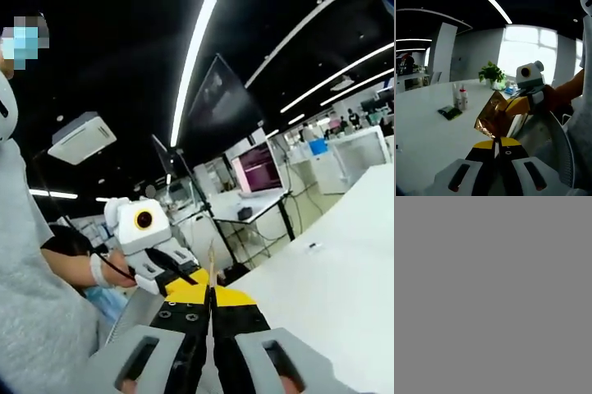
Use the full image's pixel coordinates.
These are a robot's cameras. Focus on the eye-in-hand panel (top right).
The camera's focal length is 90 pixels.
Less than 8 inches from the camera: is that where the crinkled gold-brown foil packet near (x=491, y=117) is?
yes
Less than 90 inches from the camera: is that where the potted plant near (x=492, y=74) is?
yes
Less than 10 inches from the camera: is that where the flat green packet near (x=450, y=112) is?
no
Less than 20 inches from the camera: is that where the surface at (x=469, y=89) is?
no
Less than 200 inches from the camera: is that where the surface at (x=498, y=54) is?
yes
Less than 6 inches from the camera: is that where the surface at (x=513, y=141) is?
yes
